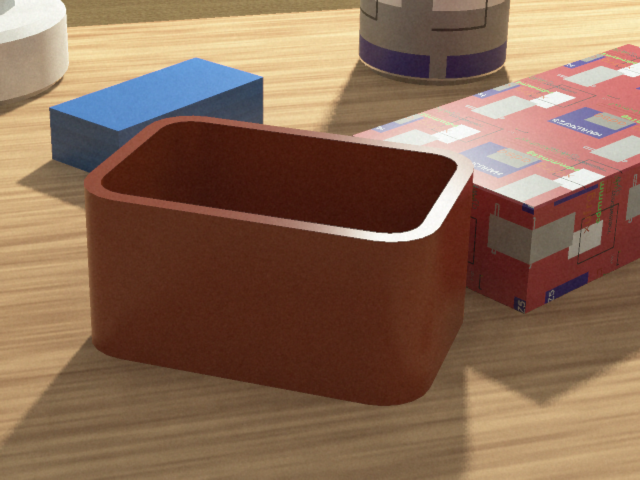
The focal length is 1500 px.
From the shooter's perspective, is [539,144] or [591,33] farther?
[591,33]

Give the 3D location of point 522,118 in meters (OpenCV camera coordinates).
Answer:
(0.077, -0.046, 0.575)

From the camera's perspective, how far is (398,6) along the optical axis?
0.714 metres

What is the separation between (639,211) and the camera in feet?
1.792

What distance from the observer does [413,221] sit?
0.512 m

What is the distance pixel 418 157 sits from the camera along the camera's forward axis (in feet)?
1.646

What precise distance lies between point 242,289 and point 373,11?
0.987ft

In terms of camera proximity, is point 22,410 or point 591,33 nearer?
point 22,410

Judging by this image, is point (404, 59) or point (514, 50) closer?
point (404, 59)

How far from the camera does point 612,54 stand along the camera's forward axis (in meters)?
0.649

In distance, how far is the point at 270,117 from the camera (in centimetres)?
68.5

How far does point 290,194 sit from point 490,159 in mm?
74

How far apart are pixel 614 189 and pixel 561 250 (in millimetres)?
32

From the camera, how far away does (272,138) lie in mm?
516

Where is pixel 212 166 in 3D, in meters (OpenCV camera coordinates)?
(-0.038, -0.026, 0.528)

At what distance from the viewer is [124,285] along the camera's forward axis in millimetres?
471

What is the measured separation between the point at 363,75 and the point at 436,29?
0.048m
